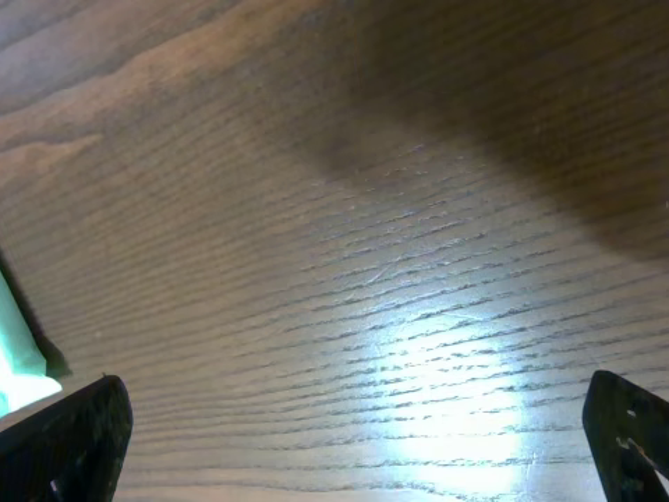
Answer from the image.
Operator: Which is closer to the camera if you compare the point at <636, 428> and the point at <212, 324>?
Robot: The point at <636, 428>
Operator: Find the distance between the point at <273, 304> and the camera.
Robot: 6.9 inches
Operator: what's the real distance the point at <239, 205> to the point at <212, 324>
Robot: 2.1 inches
Operator: Can you tell how far the point at <404, 59> is from the camera?
Robot: 5.4 inches
